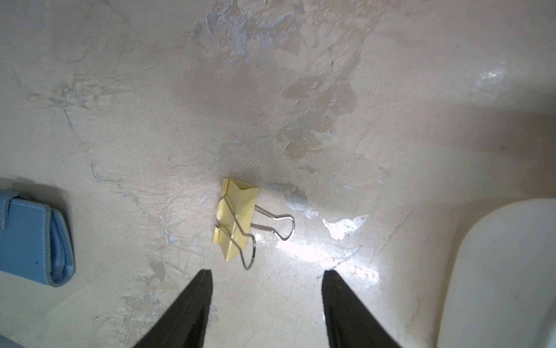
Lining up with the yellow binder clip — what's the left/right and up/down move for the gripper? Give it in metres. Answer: 0.021 m left and 0.012 m up to line up with the yellow binder clip.
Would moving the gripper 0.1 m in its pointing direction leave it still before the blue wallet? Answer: no
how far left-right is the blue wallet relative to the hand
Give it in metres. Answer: Looks like 0.194 m left.
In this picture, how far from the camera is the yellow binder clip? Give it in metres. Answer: Maybe 0.136 m.
